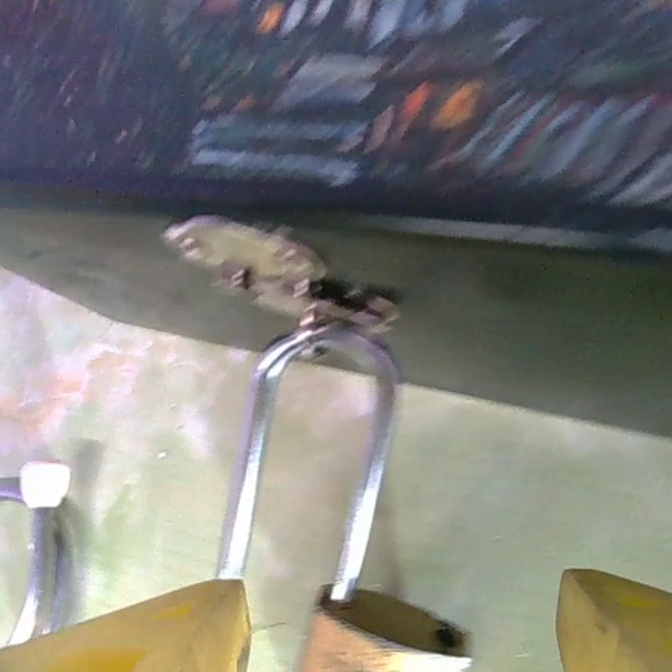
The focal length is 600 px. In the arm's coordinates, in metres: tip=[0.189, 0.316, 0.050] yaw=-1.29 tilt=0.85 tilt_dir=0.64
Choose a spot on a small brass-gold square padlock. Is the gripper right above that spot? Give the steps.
Small brass-gold square padlock: at (380, 665)
Spot straight below the gripper: (472, 597)
Gap right in the picture ~ -0.013 m
Gap up in the picture ~ -0.011 m
Picture right, in the arm's axes = (cos(yaw), sin(yaw)) = (cos(-1.29), sin(-1.29)) = (0.277, -0.961)
Picture up, in the arm's axes = (-sin(yaw), cos(yaw)) = (0.961, 0.277)
Move = gap right * picture right + gap up * picture up = -0.013 * (0.277, -0.961) + (-0.011) * (0.961, 0.277) = (-0.014, 0.009) m
Target = tip + move = (0.189, 0.316) + (-0.014, 0.009) = (0.175, 0.325) m
Length of the move = sqrt((-0.014)**2 + 0.009**2) = 0.017 m
Lined up (within 0.02 m)? 0.017 < 0.02, so yes
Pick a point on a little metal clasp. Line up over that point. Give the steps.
Little metal clasp: at (280, 269)
Spot straight below the gripper: (472, 597)
Gap right in the picture ~ -0.003 m
Gap up in the picture ~ 0.041 m
Picture right, in the arm's axes = (cos(yaw), sin(yaw)) = (cos(-1.29), sin(-1.29)) = (0.277, -0.961)
Picture up, in the arm's axes = (-sin(yaw), cos(yaw)) = (0.961, 0.277)
Move = gap right * picture right + gap up * picture up = -0.003 * (0.277, -0.961) + 0.041 * (0.961, 0.277) = (0.039, 0.014) m
Target = tip + move = (0.189, 0.316) + (0.039, 0.014) = (0.228, 0.330) m
Length of the move = sqrt(0.039**2 + 0.014**2) = 0.041 m
Lined up already (within 0.02 m)? 0.041 >= 0.02, so no
